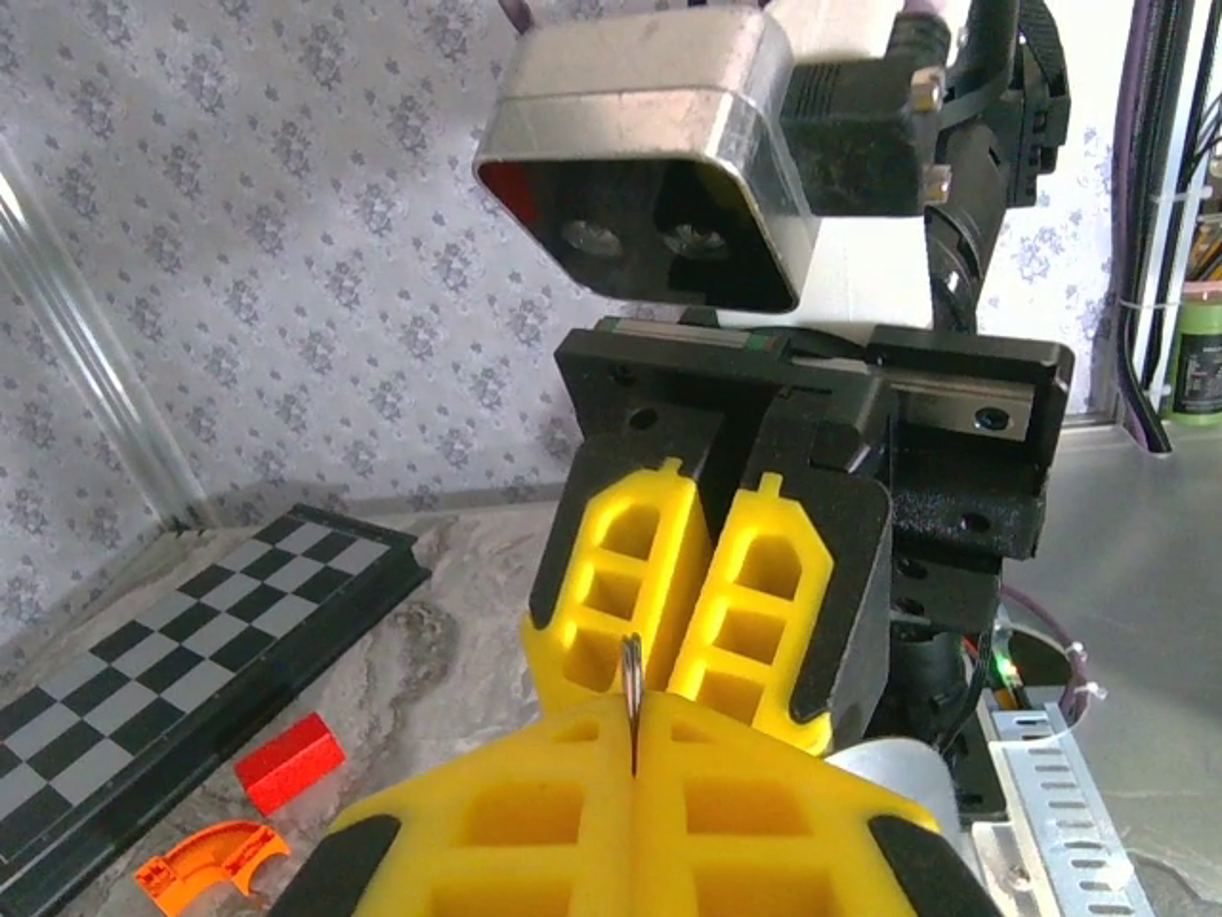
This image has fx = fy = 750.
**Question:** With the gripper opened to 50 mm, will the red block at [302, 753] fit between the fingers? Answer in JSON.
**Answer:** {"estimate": true}

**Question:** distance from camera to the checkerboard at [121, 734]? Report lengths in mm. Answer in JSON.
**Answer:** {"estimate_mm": 519}

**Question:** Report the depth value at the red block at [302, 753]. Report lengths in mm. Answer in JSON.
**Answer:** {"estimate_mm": 493}

